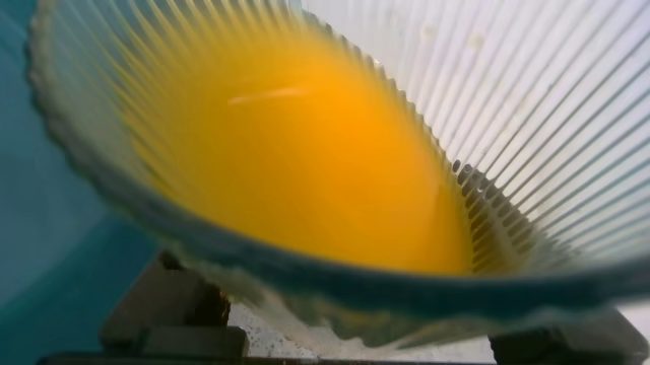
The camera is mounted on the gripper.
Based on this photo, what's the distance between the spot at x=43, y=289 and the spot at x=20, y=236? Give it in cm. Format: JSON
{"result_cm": 2.5}
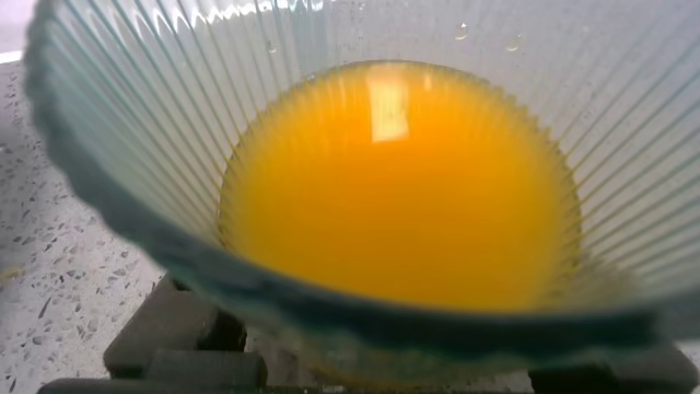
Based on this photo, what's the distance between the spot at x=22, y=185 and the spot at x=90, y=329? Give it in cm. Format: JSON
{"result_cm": 8.4}
